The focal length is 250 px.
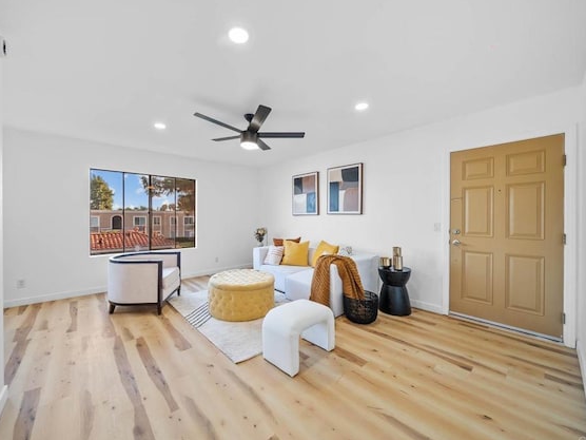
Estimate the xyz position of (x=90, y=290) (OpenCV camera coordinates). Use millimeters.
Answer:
(-3298, 1143, 3959)

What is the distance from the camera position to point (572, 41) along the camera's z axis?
6.12ft

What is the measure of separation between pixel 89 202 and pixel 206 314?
2.75m

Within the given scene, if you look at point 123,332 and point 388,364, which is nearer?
point 388,364

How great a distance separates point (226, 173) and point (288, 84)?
3.59 metres

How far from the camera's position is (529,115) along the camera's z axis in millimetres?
2740

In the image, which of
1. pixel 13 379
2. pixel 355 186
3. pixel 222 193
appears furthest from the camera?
pixel 222 193

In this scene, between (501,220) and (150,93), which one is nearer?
(150,93)

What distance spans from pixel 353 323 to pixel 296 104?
101 inches

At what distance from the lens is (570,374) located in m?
2.12

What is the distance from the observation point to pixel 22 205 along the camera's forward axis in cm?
343

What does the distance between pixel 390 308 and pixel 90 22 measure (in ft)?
12.8

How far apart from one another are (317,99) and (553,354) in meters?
3.26

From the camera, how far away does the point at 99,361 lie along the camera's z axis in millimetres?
2144

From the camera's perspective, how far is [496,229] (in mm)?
2951

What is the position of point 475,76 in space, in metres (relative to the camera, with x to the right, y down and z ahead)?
(1.58, -1.25, 2.28)

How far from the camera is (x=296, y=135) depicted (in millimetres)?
2852

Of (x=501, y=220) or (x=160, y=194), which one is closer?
(x=501, y=220)

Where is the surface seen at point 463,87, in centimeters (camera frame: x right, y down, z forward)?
(159, -125, 246)

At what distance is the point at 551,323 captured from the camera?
8.69 feet

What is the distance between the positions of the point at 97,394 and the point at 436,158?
13.7 feet

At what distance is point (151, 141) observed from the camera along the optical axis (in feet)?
13.1

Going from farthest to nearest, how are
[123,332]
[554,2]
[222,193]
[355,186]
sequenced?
[222,193], [355,186], [123,332], [554,2]
